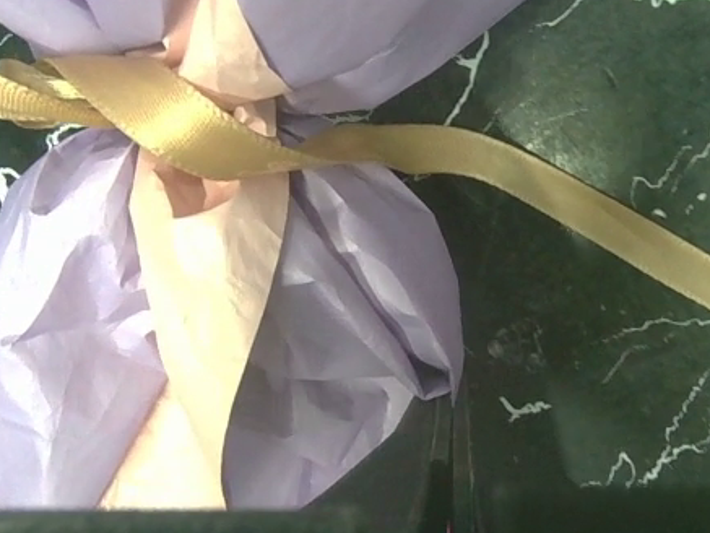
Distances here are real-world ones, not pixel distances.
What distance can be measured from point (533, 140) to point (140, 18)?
0.082 meters

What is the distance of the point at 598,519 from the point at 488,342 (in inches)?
5.53

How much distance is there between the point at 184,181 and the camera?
0.118 m

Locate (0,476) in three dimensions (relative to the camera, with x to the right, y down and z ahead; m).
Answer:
(-0.063, 0.038, 0.135)

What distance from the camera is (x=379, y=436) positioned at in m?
0.129

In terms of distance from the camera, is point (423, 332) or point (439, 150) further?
point (439, 150)

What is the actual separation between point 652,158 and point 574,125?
0.70 inches

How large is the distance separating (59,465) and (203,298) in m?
0.043

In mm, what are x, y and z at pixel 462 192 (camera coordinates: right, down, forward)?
(25, -17, 163)

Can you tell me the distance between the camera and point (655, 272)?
0.477 ft

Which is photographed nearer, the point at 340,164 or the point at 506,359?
the point at 340,164

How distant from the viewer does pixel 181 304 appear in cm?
11.4

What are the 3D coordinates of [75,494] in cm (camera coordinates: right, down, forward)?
(-4.9, 4.0, 13.1)

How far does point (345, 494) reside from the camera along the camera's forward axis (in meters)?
0.083

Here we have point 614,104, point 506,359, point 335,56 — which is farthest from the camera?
point 506,359

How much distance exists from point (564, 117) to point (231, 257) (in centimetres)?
7.8

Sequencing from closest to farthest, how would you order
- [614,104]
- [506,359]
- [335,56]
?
[335,56], [614,104], [506,359]

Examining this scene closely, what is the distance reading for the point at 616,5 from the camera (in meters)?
0.136

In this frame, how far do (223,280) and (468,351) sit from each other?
0.080 meters

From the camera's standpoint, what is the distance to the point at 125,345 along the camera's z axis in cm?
12.7

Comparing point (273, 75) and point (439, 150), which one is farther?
point (439, 150)

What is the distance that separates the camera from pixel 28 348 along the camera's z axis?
0.125m

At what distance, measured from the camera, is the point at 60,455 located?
0.420ft
